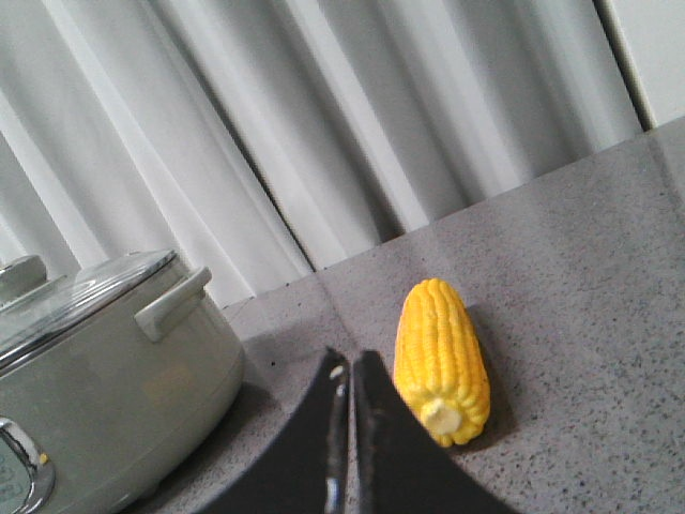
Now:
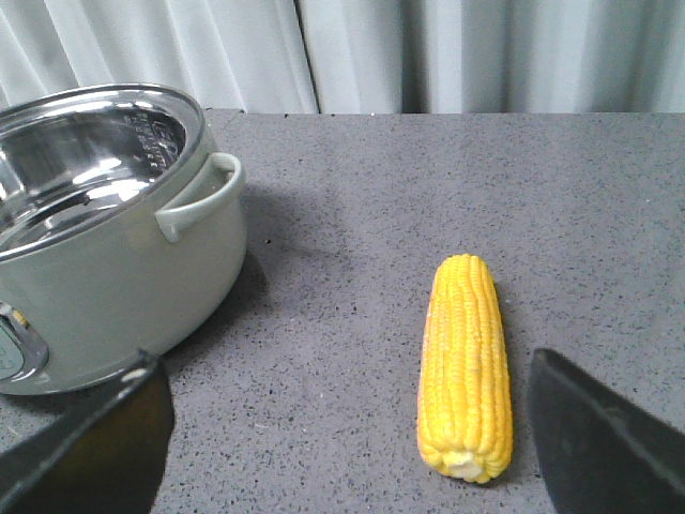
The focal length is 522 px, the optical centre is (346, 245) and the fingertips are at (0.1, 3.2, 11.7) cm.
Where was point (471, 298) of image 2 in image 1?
[427, 297]
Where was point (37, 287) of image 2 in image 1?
[34, 400]
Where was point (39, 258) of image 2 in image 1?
[31, 369]
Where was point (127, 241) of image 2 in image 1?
[111, 343]
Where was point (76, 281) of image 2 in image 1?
[68, 388]
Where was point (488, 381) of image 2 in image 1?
[445, 338]
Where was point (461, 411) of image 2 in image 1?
[419, 363]
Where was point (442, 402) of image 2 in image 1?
[404, 366]
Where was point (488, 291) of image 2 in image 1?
[445, 291]
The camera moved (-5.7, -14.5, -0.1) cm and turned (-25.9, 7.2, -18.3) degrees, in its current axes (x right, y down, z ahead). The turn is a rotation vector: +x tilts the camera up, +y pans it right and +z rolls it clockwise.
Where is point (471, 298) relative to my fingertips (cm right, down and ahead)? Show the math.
Match in image 1: (427, 297)
Lens distortion: small
Without the rotation = (427, 297) rotated by (25.9, -7.2, 18.3) degrees = (381, 71)
Disparity in y = 71 - 298 = -227 px
Pixels from centre = 71 - 245 = -174 px
Depth = (focal length * move down - pixels from centre * move ahead) / disparity = (522 * (-14.5) - (-174) * (-0.1)) / (-227) = (-7569 - 17.4) / (-227) = -7586.4 / (-227) = 33.4 cm
Right of the camera = (x - centre x) * depth / focal length = (471 - 346) * 33.4 / 522 = 8.0 cm
Down from the camera = (y - centre y) * depth / focal length = (298 - 245) * 33.4 / 522 = 3.4 cm
Offset = (right, down, depth) - fingertips = (8.0, 3.4, 33.4) - (0.1, 3.2, 11.7) = (7.9, 0.2, 21.7) cm
Between the fingers? no
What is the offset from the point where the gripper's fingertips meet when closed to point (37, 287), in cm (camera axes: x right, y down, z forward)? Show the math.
Match in image 1: (34, 400)
Lens distortion: small
Without the rotation = (34, 400) rotated by (25.9, -7.2, 18.3) degrees = (-65, 37)
Disparity in y = 37 - 287 = -250 px
Pixels from centre = 37 - 245 = -208 px
Depth = (focal length * move down - pixels from centre * move ahead) / disparity = (522 * (-14.5) - (-208) * (-0.1)) / (-250) = (-7569 - 20.8) / (-250) = -7589.8 / (-250) = 30.4 cm
Right of the camera ~ -17.8 cm
Down from the camera ~ 2.4 cm
Offset = (right, down, depth) - fingertips = (-17.8, 2.4, 30.4) - (0.1, 3.2, 11.7) = (-17.9, -0.8, 18.7) cm
Between the fingers? no
